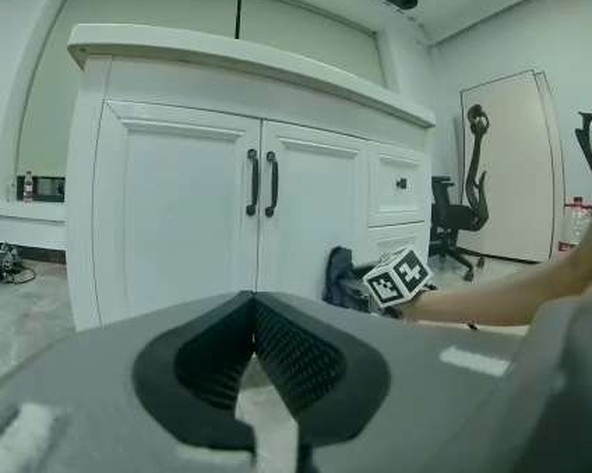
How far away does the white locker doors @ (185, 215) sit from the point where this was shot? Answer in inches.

Somewhere near 12.3 inches.

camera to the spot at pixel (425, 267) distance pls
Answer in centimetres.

34.4 centimetres.

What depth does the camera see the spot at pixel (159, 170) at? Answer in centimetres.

27.6 centimetres or so.

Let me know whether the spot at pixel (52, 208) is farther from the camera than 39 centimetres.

yep

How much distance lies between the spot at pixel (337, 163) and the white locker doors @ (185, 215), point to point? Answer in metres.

approx 0.339 metres

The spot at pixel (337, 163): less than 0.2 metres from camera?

nope

